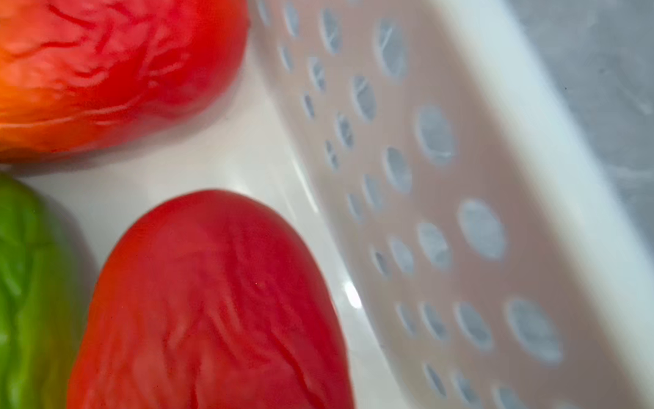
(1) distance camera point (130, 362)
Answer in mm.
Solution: 55 millimeters
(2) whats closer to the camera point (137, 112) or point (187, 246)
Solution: point (187, 246)
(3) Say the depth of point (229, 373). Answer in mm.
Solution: 57 millimeters
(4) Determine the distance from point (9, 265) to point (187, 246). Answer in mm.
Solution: 54 millimeters
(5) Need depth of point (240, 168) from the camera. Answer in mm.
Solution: 127 millimeters
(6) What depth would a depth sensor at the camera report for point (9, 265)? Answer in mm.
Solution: 81 millimeters
